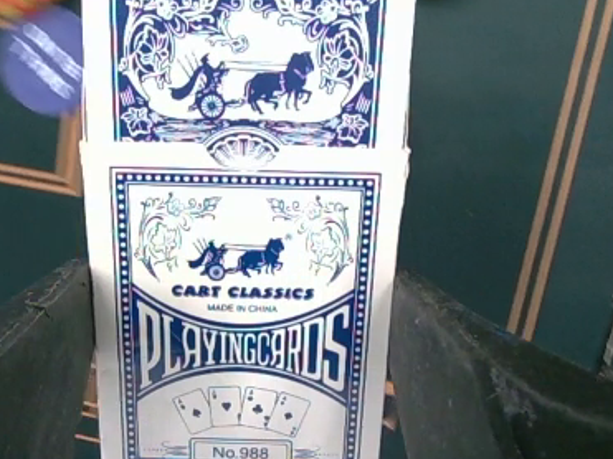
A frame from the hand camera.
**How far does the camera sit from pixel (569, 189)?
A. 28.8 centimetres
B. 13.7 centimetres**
A. 28.8 centimetres

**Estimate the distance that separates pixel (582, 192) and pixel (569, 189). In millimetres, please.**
6 millimetres

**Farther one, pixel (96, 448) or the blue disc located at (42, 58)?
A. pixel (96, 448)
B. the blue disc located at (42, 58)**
B. the blue disc located at (42, 58)

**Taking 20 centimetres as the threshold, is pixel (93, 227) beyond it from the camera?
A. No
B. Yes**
A. No

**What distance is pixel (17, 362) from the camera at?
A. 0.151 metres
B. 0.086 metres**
B. 0.086 metres

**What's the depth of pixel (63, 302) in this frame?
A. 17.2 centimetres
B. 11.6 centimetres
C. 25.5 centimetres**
B. 11.6 centimetres

